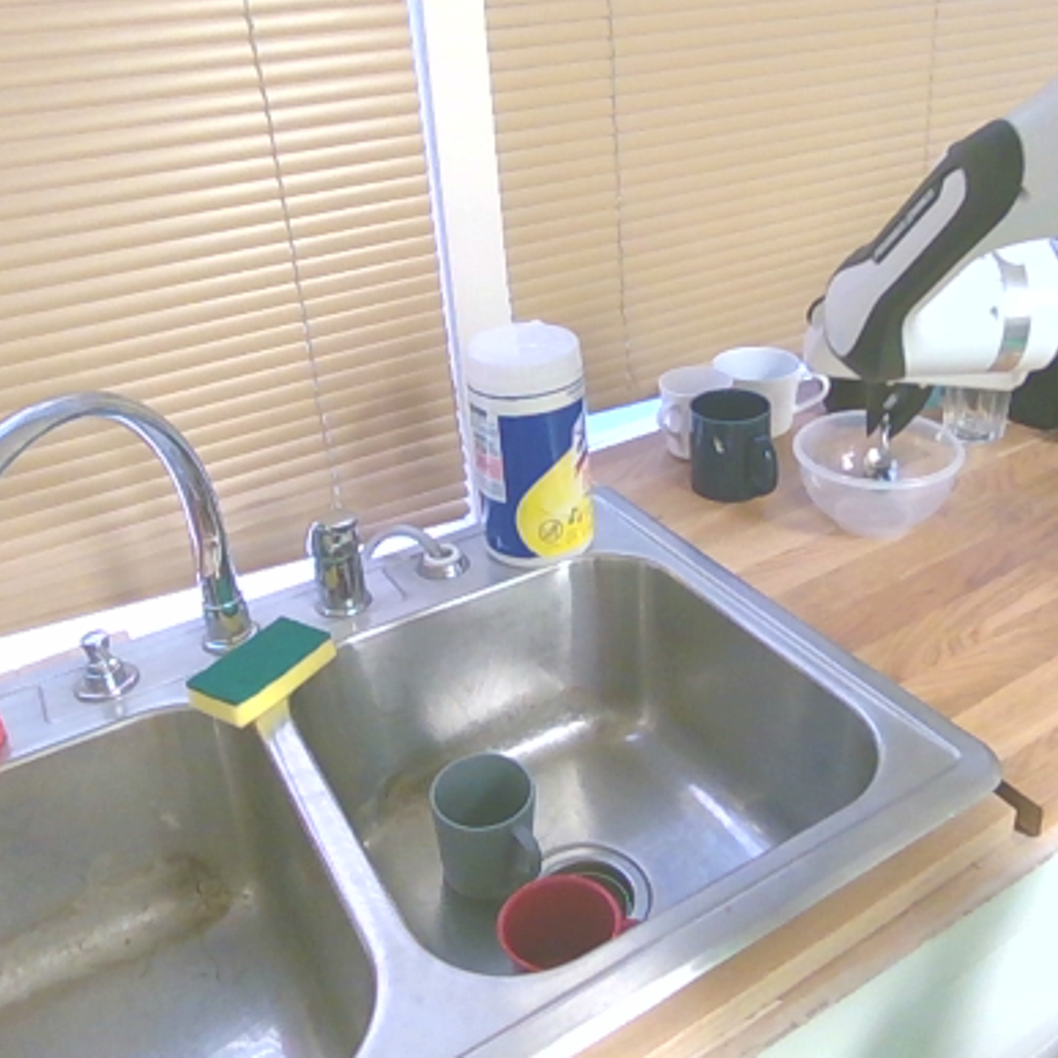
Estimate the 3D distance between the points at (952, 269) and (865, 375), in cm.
12.8
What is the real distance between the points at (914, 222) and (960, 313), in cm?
10.0
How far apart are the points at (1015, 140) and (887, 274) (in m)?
0.138
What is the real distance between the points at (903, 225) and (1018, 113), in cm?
10.7
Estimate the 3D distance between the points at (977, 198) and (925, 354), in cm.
16.3
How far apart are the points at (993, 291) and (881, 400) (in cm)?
26.9
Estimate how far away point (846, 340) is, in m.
0.780
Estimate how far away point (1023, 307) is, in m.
0.761
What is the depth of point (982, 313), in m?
0.760
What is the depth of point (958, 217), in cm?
64.5
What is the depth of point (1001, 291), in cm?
76.2
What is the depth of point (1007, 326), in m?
0.763
